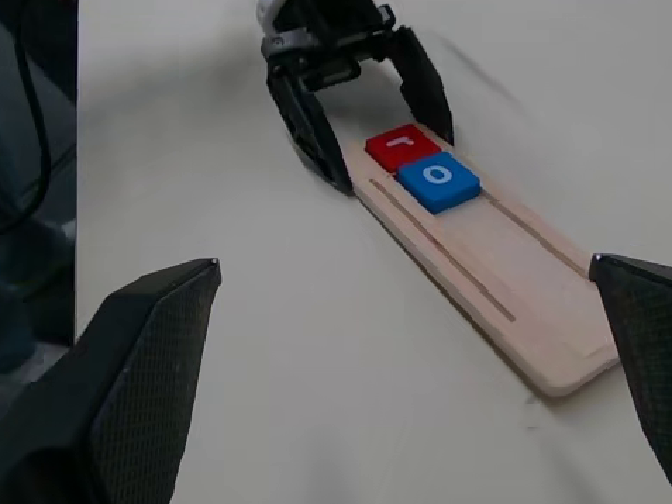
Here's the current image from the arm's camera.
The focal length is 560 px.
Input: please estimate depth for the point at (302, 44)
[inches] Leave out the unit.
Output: 11.9
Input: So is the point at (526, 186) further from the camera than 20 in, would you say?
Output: No.
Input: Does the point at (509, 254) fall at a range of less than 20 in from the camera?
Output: Yes.
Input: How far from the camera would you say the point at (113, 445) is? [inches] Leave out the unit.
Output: 2.4
